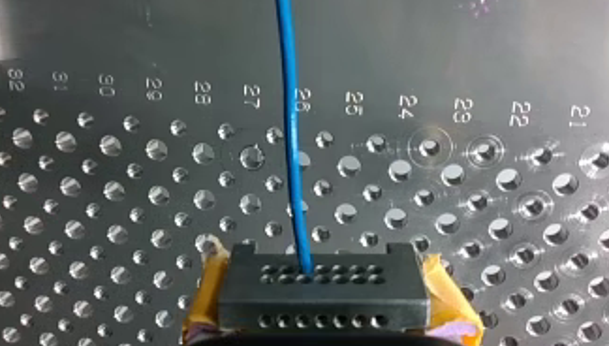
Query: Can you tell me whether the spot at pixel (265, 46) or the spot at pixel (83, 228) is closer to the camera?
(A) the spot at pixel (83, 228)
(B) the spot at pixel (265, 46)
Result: B
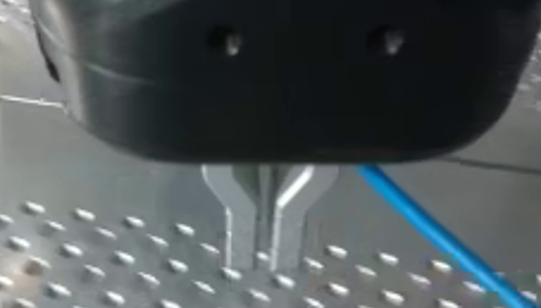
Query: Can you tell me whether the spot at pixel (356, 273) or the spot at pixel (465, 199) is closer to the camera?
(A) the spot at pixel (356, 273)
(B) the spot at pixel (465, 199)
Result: A
